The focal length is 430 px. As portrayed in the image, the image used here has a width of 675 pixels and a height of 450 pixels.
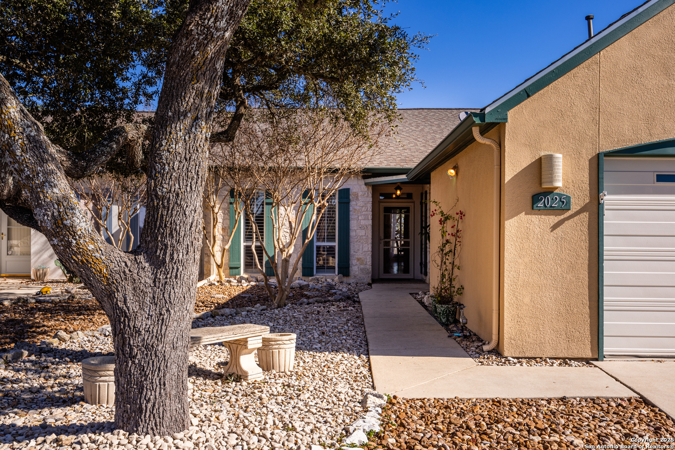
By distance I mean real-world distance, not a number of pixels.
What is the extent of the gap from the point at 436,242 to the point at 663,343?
419 centimetres

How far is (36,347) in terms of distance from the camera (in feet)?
17.4

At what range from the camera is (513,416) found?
11.0 ft

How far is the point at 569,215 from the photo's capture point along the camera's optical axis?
187 inches

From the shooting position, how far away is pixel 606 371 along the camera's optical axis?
4387mm

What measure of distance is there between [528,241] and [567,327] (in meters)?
1.03

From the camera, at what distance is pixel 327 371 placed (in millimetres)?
4594

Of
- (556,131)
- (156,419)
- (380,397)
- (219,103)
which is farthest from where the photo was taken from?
(219,103)

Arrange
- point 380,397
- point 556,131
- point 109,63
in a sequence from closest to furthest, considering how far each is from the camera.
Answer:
point 380,397 < point 556,131 < point 109,63

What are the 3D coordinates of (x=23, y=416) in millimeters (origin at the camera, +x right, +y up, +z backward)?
(-2430, -1482, -3357)

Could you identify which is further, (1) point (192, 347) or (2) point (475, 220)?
(2) point (475, 220)

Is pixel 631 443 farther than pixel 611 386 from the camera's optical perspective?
No

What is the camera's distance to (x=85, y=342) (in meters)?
5.67

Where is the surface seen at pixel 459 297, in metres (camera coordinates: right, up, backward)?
(1.90, -1.14, -6.77)

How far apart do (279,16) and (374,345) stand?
164 inches

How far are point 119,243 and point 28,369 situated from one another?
6638 millimetres

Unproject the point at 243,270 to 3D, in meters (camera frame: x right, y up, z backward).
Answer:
(-2.45, -1.18, -11.28)

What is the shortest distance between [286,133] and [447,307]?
392 cm

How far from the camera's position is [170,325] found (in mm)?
2842

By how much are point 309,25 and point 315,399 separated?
427 centimetres

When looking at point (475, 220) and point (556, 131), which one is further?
point (475, 220)

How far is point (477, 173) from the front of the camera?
18.7ft

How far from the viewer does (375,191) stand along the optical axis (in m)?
12.1
